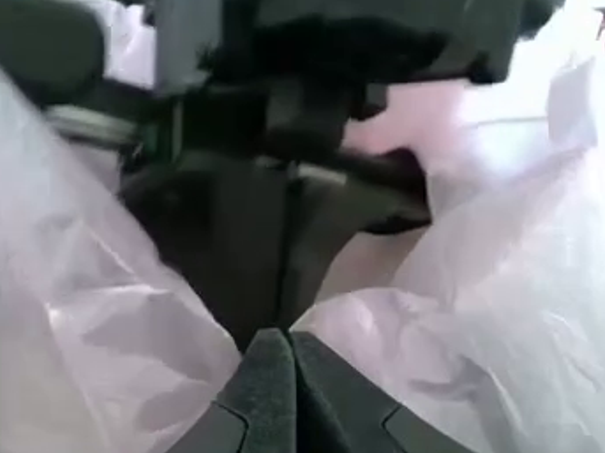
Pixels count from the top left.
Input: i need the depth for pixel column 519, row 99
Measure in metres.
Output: 0.175 m.
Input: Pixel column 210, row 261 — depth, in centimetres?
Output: 14.8 cm.
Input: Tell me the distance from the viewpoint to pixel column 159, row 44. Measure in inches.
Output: 6.4 in.
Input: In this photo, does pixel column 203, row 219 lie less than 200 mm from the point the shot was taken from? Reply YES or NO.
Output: YES.
